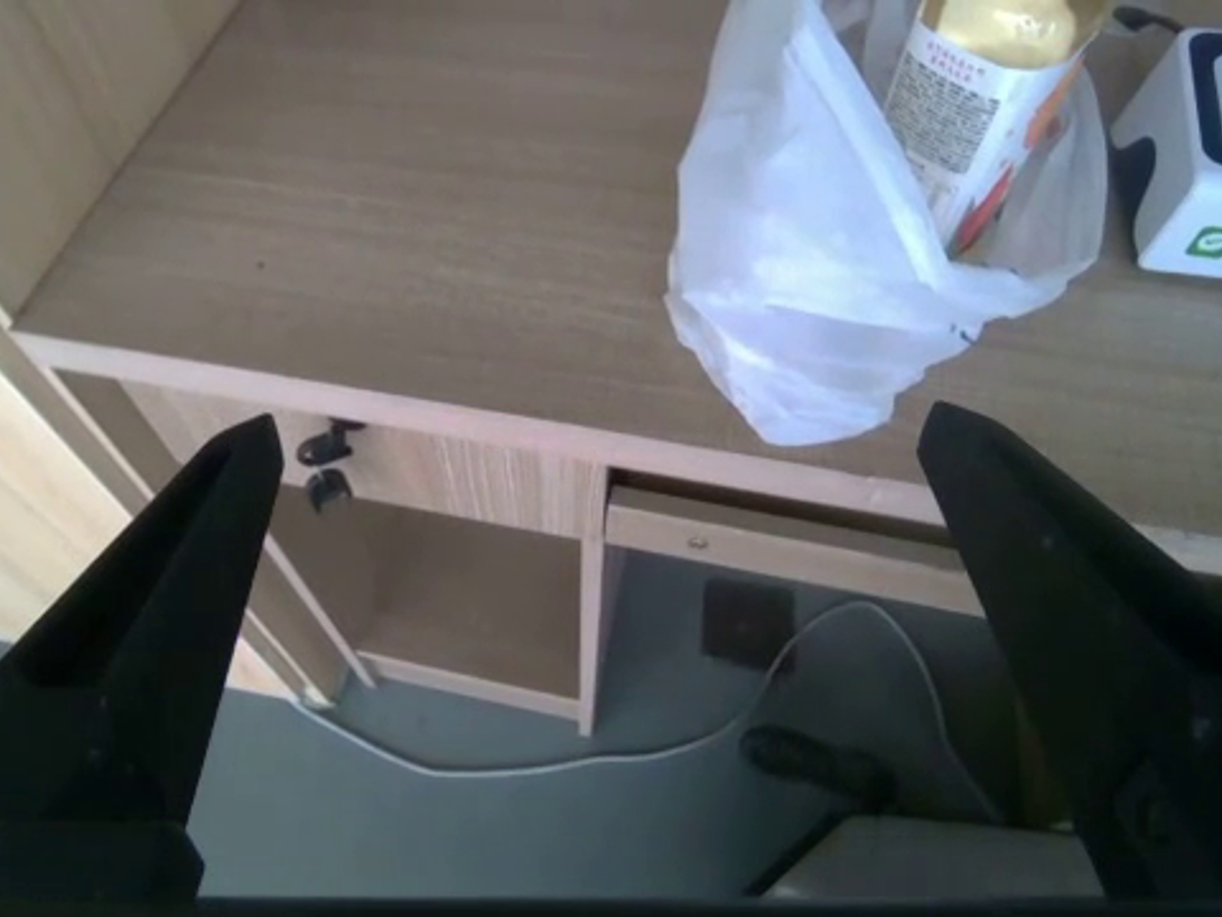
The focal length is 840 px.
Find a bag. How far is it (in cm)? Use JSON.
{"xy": [821, 296], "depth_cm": 31.0}
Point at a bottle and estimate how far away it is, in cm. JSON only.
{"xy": [991, 62], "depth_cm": 32.8}
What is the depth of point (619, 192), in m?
0.473
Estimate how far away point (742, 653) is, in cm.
105.5
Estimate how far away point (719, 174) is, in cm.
33.2
